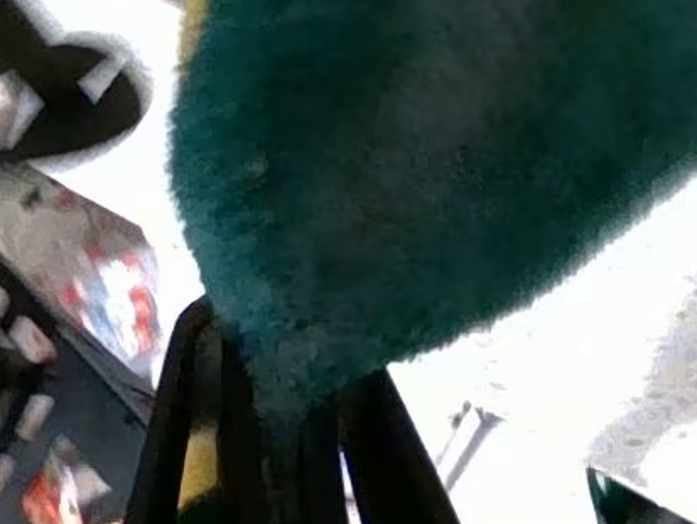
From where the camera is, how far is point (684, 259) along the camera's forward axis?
0.292m

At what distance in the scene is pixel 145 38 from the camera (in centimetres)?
40.3

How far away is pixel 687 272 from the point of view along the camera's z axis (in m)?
0.292

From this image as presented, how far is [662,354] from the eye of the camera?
305 mm

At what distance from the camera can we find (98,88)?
7.65 inches

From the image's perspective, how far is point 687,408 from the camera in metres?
0.304
